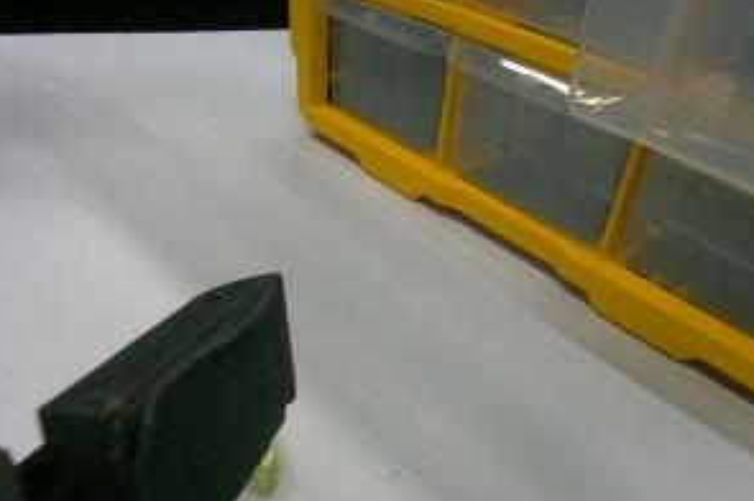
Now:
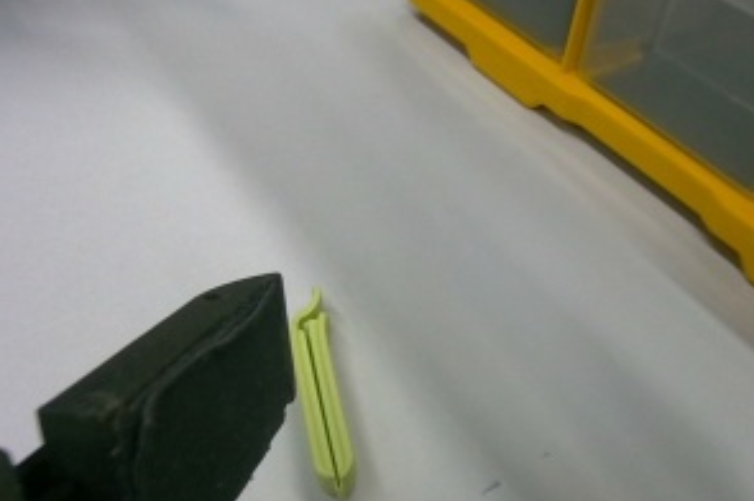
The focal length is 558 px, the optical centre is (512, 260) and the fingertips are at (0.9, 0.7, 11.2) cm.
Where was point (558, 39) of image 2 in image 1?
[432, 145]
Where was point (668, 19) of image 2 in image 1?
[519, 126]
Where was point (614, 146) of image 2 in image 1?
[483, 222]
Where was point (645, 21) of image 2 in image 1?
[501, 129]
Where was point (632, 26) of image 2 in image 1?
[491, 133]
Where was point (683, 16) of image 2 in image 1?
[531, 124]
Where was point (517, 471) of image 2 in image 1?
[414, 462]
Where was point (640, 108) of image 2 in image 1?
[501, 191]
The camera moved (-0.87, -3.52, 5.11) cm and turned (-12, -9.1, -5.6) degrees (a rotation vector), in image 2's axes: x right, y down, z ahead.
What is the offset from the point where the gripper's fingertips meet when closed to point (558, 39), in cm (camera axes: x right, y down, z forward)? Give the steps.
In image 1: (432, 145)
Lens distortion: small
Without the rotation = (432, 145) rotated by (12, 9.1, 5.6) degrees = (537, 14)
Disparity in y = 14 - 39 = -25 px
Pixels from centre = 14 - 260 = -246 px
Depth = (focal length * move down - pixels from centre * move ahead) / disparity = (558 * (-3.52) - (-246) * 5.11) / (-25) = (-1964.16 - (-1257.06)) / (-25) = -707.1 / (-25) = 28.3 cm
Right of the camera = (x - centre x) * depth / focal length = (558 - 512) * 28.3 / 558 = 2.3 cm
Down from the camera = (y - centre y) * depth / focal length = (39 - 260) * 28.3 / 558 = -11.2 cm
Offset = (right, down, depth) - fingertips = (2.3, -11.2, 28.3) - (0.9, 0.7, 11.2) = (1.4, -11.9, 17.1) cm
If I closed now, would that point be between the fingertips? no
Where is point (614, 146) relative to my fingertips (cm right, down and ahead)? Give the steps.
In image 1: (483, 222)
Lens distortion: small
Without the rotation = (483, 222) rotated by (12, 9.1, 5.6) degrees = (583, 102)
Disparity in y = 102 - 146 = -44 px
Pixels from centre = 102 - 260 = -158 px
Depth = (focal length * move down - pixels from centre * move ahead) / disparity = (558 * (-3.52) - (-158) * 5.11) / (-44) = (-1964.16 - (-807.38)) / (-44) = -1156.78 / (-44) = 26.3 cm
Right of the camera = (x - centre x) * depth / focal length = (614 - 512) * 26.3 / 558 = 4.8 cm
Down from the camera = (y - centre y) * depth / focal length = (146 - 260) * 26.3 / 558 = -5.4 cm
Offset = (right, down, depth) - fingertips = (4.8, -5.4, 26.3) - (0.9, 0.7, 11.2) = (3.9, -6.1, 15.1) cm
If I closed now, would that point be between the fingertips? no
